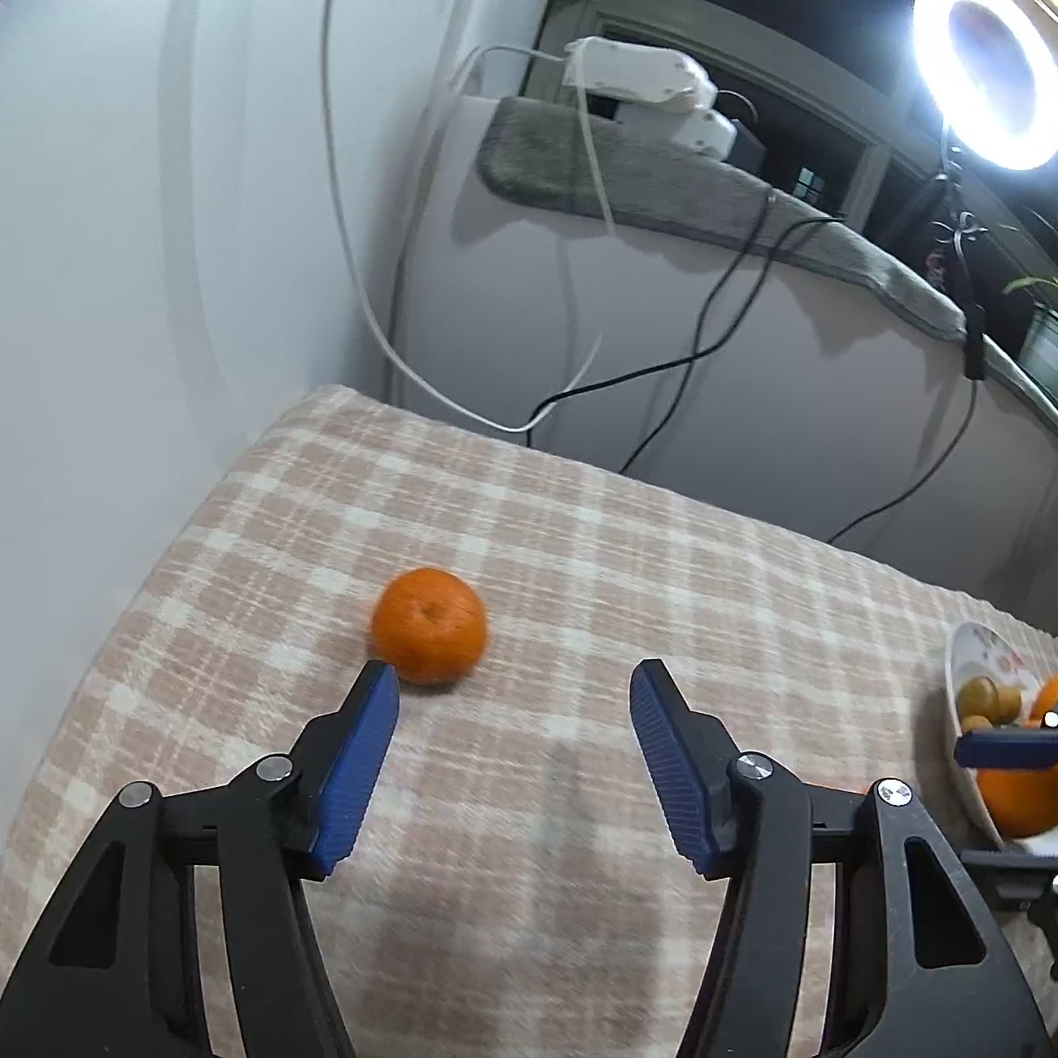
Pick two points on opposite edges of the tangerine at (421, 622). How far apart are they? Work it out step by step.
Actual size ≈ 3.9 cm
Opposite edges: (381, 590), (475, 666)
Size in the image = √((475 − 381)² + (666 − 590)²) = 121 px
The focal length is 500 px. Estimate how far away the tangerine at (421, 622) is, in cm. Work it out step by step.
Distance = focal length × actual size / size in the image = 500 × 3.9 / 121 = 16.1 cm
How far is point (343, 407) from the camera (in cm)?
26.1
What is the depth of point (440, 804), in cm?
13.9
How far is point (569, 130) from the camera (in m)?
0.26
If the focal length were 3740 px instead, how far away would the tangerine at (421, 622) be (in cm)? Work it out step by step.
Distance = focal length × actual size / size in the image = 3740 × 3.9 / 121 = 120.5 cm
